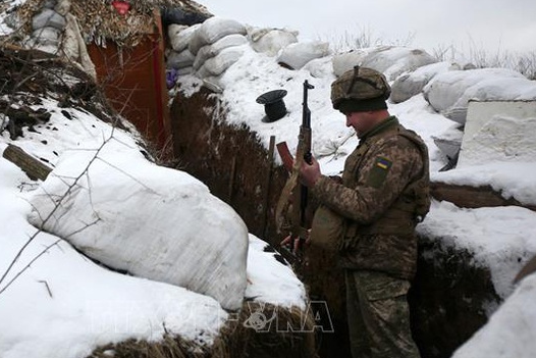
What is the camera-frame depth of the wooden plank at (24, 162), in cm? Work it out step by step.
Opposite edges: (4, 149), (47, 177)
True size across the line of sight ≈ 27.3 cm
Apparent size = √((47 - 4)² + (177 - 149)²) = 51 px
Focal length ≈ 470 px
Depth = focal length · true size / apparent size = 470 · 27.3 / 51 = 251.6 cm
